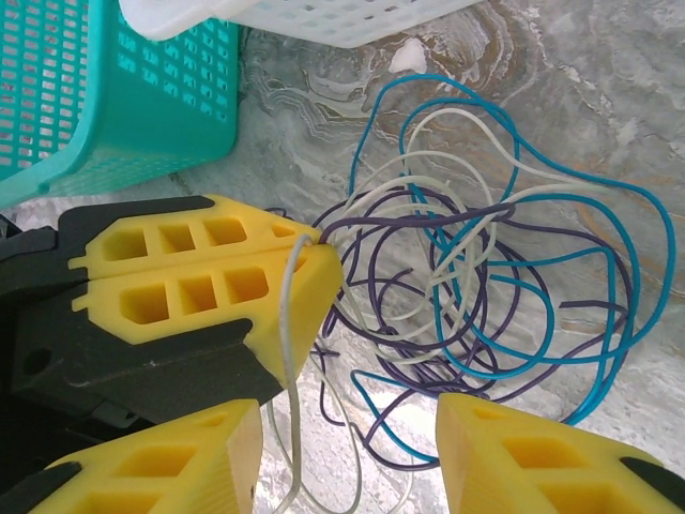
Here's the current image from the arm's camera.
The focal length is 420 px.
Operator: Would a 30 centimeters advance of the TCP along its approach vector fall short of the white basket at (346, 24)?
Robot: No.
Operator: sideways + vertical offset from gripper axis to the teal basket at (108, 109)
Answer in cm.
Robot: Left: 10.2 centimeters, up: 5.3 centimeters.
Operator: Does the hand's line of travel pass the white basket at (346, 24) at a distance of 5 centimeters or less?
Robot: No.
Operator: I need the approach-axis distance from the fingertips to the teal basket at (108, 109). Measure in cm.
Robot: 12.0 centimeters.
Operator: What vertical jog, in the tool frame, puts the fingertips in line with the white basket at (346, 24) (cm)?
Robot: Up: 8.7 centimeters.
